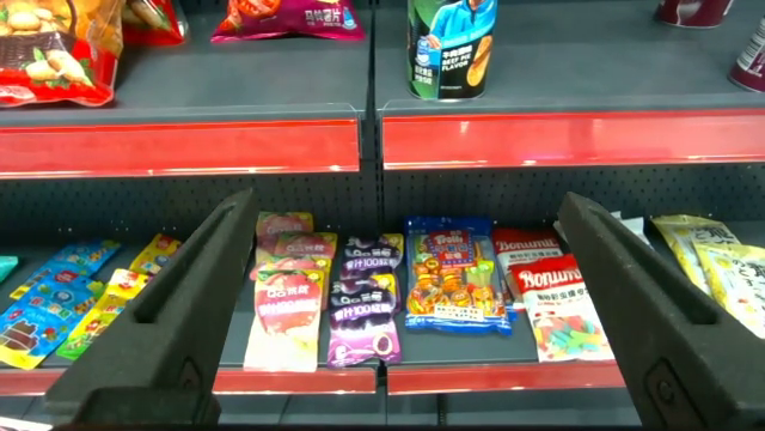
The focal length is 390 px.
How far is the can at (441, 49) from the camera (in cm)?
29.5
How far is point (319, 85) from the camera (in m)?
0.333
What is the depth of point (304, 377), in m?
0.574
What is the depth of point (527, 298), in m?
0.625
